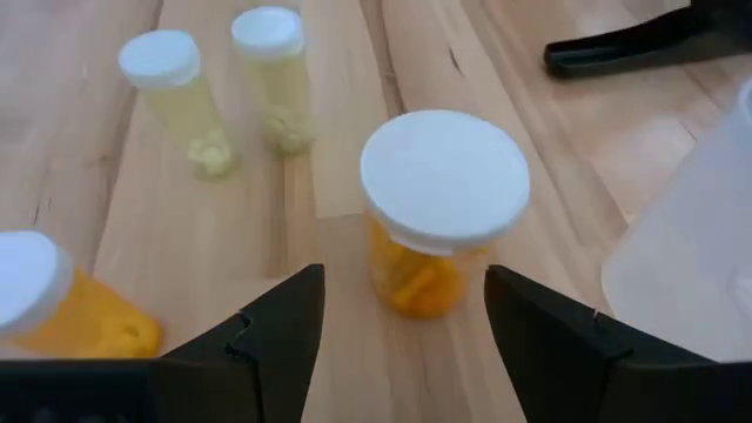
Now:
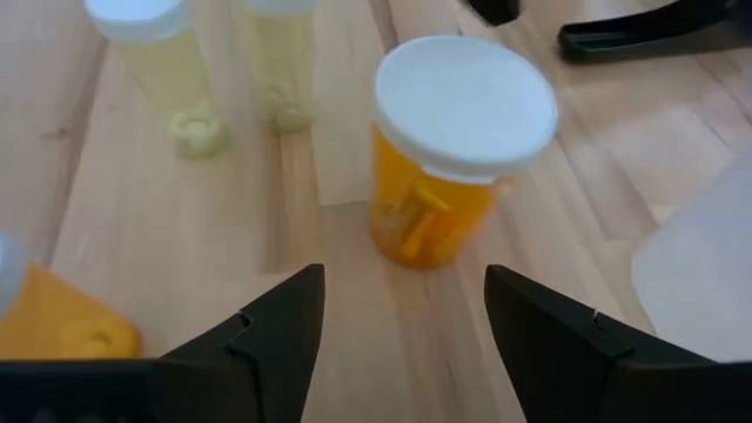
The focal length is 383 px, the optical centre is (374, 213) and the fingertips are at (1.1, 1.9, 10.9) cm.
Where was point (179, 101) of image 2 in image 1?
[194, 132]
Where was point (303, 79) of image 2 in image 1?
[302, 109]
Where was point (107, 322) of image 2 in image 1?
[137, 318]
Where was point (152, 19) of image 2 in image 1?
[169, 72]
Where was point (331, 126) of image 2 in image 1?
[329, 147]
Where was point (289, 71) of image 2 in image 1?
[289, 103]
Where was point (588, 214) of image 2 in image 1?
[563, 223]
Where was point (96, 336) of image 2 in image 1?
[127, 330]
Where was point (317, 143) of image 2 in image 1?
[316, 162]
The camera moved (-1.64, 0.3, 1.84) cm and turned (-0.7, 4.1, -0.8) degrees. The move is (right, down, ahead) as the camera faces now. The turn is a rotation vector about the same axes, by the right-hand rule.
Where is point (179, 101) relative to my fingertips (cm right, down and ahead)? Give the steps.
Match in image 1: (194, 132)
Lens distortion: small
Without the rotation = (194, 132) rotated by (0.7, -4.1, 0.8) degrees = (160, 121)
Parallax in y = 121 - 101 = 20 px
Pixels from centre = 121 - 213 = -92 px
Depth = (focal length * move down - pixels from centre * move ahead) / parallax = (383 * 0.3 - (-92) * 1.84) / 20 = (114.9 - (-169.28)) / 20 = 284.18 / 20 = 14.2 cm
Right of the camera = (x - centre x) * depth / focal length = (179 - 374) * 14.2 / 383 = -7.2 cm
Down from the camera = (y - centre y) * depth / focal length = (101 - 213) * 14.2 / 383 = -4.2 cm
From the fingertips = (right, down, depth) - fingertips = (-7.2, -4.2, 14.2) - (1.1, 1.9, 10.9) = (-8.3, -6.1, 3.3) cm
Between the fingers? no
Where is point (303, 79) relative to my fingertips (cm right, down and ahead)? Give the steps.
Match in image 1: (302, 109)
Lens distortion: small
Without the rotation = (302, 109) rotated by (0.7, -4.1, 0.8) degrees = (274, 101)
Parallax in x = 274 - 303 = -29 px
Pixels from centre = 274 - 374 = -100 px
Depth = (focal length * move right - pixels from centre * move ahead) / parallax = (383 * (-1.64) - (-100) * 1.84) / (-29) = (-628.12 - (-184)) / (-29) = -444.12 / (-29) = 15.3 cm
Right of the camera = (x - centre x) * depth / focal length = (303 - 374) * 15.3 / 383 = -2.8 cm
Down from the camera = (y - centre y) * depth / focal length = (79 - 213) * 15.3 / 383 = -5.4 cm
From the fingertips = (right, down, depth) - fingertips = (-2.8, -5.4, 15.3) - (1.1, 1.9, 10.9) = (-3.9, -7.3, 4.4) cm
Between the fingers? no
